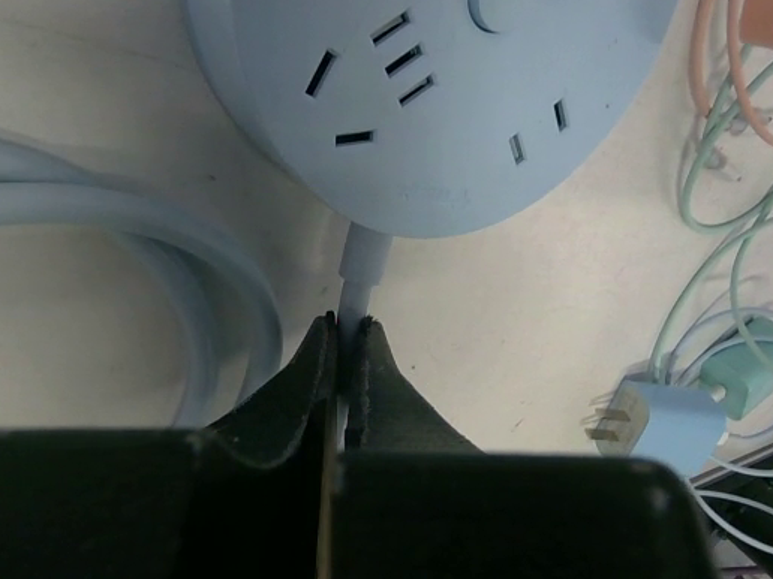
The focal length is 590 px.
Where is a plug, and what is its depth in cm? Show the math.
Pixel: (656, 422)
Edges: (604, 409), (720, 441)
Apparent size = √((720 − 604)² + (441 − 409)²) = 120 px
Physical size ≈ 5.4 cm
Depth = focal length × physical size ÷ apparent size = 590 × 5.4 ÷ 120 = 26.6 cm
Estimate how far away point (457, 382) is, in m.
0.211
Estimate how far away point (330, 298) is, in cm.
16.0
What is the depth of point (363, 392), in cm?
9.6
